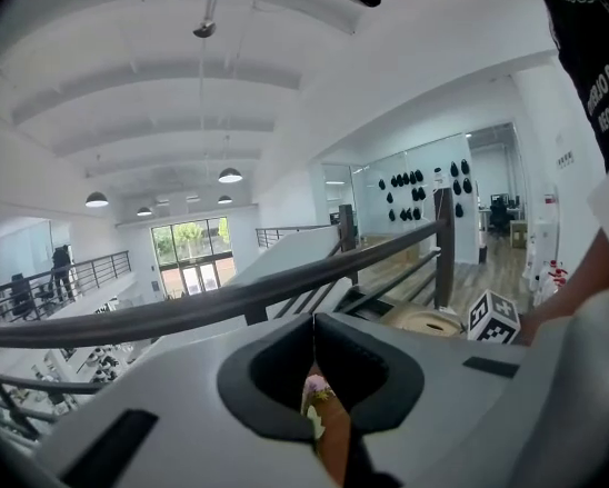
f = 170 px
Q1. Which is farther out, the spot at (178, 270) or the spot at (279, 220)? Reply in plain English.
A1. Looks like the spot at (178, 270).

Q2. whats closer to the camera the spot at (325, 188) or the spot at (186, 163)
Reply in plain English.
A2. Going with the spot at (325, 188).

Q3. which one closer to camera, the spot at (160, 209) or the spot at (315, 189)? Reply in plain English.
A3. Pretty sure it's the spot at (315, 189).

